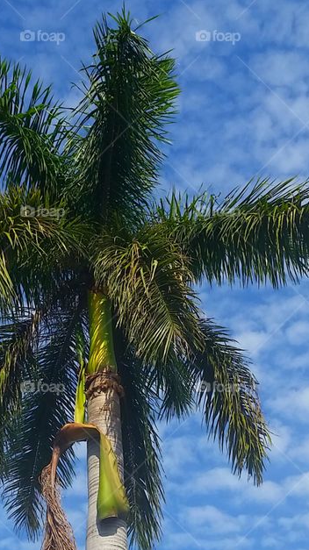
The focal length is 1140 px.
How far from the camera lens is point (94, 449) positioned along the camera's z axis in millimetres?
15963

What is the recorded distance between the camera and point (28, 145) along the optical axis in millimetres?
17414

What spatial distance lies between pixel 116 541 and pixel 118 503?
498 mm

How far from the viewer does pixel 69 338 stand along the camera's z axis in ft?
58.3

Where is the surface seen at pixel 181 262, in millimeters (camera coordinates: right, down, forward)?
(385, -176, 16528)

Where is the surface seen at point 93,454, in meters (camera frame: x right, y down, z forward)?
(-0.86, 2.53, 15.94)

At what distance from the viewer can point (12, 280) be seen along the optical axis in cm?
1636

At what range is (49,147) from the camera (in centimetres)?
1774

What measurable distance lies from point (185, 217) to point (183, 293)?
1870 millimetres

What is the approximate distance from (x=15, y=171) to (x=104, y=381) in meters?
3.73

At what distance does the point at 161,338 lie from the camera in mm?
15416

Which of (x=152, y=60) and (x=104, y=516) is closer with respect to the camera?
(x=104, y=516)

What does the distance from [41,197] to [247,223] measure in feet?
10.1

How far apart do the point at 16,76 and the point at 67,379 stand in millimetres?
4782

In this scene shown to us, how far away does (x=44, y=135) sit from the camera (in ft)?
58.3

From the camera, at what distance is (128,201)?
58.9 ft

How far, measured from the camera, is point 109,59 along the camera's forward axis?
17.4 m

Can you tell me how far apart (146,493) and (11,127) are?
6.10m

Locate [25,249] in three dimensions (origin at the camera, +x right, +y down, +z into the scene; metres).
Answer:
(-1.80, -0.36, 15.93)
